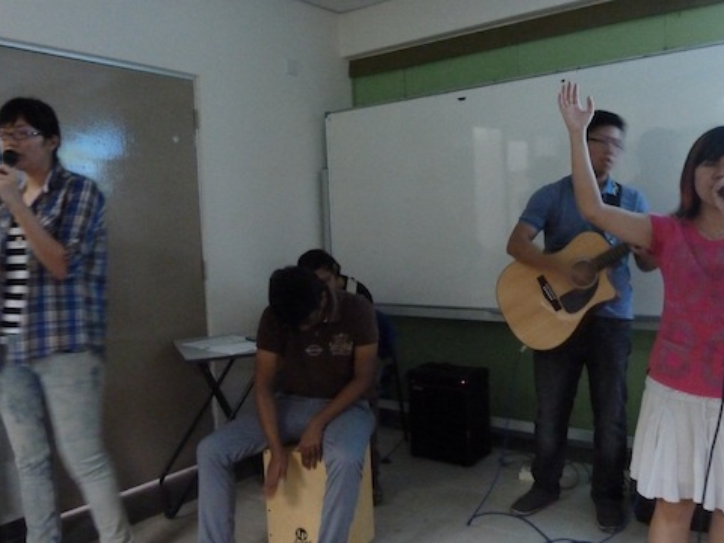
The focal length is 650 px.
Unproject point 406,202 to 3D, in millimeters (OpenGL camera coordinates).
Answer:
(249, 382, -3629)

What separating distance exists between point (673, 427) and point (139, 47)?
2.64 m

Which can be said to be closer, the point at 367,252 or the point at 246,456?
the point at 246,456

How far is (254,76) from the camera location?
137 inches

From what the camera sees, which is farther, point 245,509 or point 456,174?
point 456,174

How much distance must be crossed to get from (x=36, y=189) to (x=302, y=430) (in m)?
1.16

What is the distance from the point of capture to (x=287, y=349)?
2.41m

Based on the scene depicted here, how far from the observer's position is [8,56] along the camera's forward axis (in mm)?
2556

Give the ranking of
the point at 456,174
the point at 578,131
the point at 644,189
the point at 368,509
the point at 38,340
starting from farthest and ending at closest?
1. the point at 456,174
2. the point at 644,189
3. the point at 368,509
4. the point at 38,340
5. the point at 578,131

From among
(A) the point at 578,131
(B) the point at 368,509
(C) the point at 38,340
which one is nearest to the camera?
(A) the point at 578,131

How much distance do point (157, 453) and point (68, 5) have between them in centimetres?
196

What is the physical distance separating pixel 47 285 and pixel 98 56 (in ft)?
4.09

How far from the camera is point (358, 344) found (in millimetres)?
2344

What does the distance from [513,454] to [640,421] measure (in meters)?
1.86

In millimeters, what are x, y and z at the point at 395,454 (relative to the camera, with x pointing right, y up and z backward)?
(181, -970, -3454)

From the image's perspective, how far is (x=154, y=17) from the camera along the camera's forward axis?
3.02 metres

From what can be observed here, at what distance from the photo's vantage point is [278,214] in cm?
363

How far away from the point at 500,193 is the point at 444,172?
357 millimetres

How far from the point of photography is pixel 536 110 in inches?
123

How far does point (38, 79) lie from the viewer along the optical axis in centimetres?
264

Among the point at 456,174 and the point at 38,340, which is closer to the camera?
the point at 38,340

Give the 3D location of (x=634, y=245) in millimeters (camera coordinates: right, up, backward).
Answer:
(695, 67, -1635)

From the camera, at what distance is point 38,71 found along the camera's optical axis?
8.66 feet
